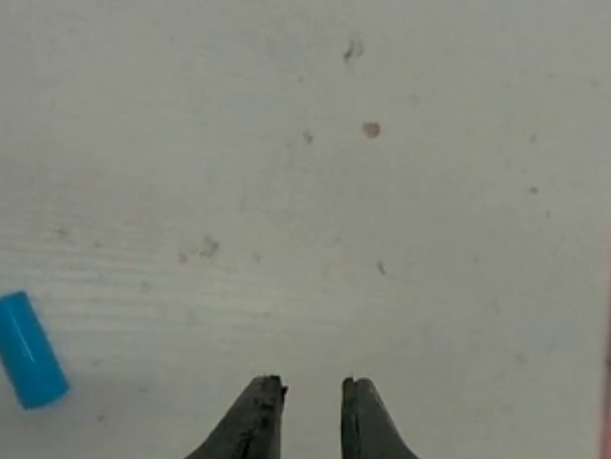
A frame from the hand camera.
- Does the gap between the lens and pixel (57, 305) exceed 10 cm? Reply YES or NO.
= YES
- I want to know how far pixel (281, 39) is from the camera. [cm] Leave out the unit.
= 26.1
- which one is more distant pixel (573, 212) or pixel (329, 455)
= pixel (573, 212)
- Tell me the distance between pixel (530, 332) and pixel (340, 309). [cm] Leave out the unit.
= 7.9
